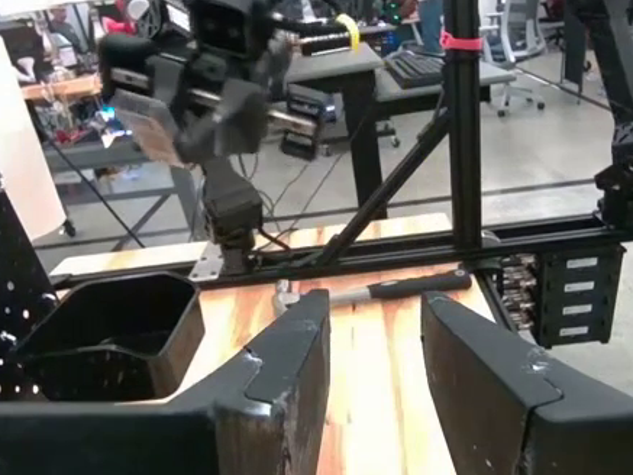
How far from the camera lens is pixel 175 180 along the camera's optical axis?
2376mm

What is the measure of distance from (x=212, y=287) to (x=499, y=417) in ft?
2.419

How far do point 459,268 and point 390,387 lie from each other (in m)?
0.249

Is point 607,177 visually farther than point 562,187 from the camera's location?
No

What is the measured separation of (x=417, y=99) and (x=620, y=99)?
57.9 centimetres

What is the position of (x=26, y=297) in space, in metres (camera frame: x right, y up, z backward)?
(-0.222, -0.046, -0.369)

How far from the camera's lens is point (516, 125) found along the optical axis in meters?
4.094

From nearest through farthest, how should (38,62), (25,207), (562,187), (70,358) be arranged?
(70,358) < (25,207) < (38,62) < (562,187)

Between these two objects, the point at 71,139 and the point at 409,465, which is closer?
the point at 409,465

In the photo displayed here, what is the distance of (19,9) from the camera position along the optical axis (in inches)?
76.81

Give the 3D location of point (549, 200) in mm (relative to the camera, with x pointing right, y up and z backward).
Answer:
(1361, 216, -2661)

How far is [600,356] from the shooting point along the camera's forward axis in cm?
157.5

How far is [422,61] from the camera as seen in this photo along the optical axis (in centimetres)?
133.5

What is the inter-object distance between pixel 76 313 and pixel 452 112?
50.1cm

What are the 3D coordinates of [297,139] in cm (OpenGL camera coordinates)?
(-1.5, 8.2, -39.5)

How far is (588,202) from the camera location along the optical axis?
8.467ft

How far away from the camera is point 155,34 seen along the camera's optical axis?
0.388 metres

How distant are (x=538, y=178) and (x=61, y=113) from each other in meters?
2.746

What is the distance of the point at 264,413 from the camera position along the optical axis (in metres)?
0.056

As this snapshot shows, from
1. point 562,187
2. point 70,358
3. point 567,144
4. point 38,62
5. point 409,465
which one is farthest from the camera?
point 567,144

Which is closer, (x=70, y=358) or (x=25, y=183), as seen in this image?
(x=70, y=358)

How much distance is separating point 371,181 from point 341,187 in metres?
1.848

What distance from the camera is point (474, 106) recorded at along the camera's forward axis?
2.012ft
